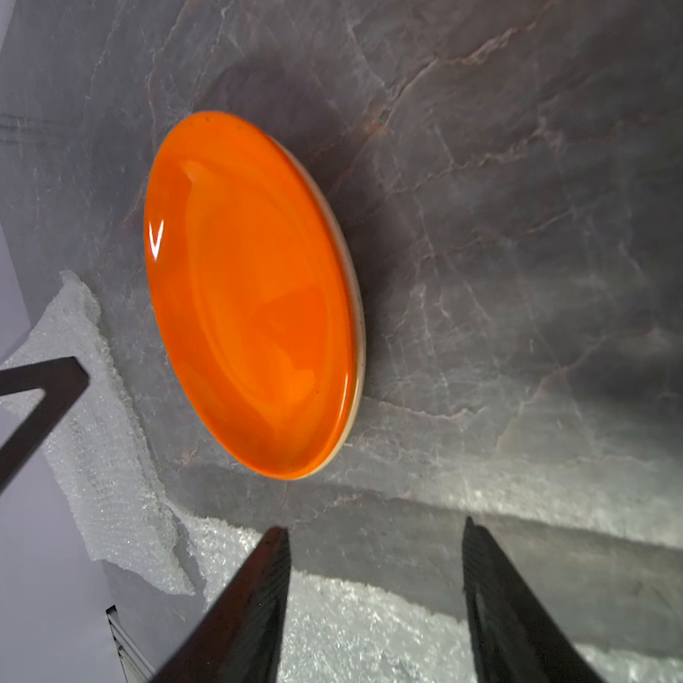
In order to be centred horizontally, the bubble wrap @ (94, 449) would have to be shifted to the right.
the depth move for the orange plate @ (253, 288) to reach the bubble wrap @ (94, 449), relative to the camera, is farther
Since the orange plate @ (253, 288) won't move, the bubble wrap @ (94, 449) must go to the right in the image to meet it.
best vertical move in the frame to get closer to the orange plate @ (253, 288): up
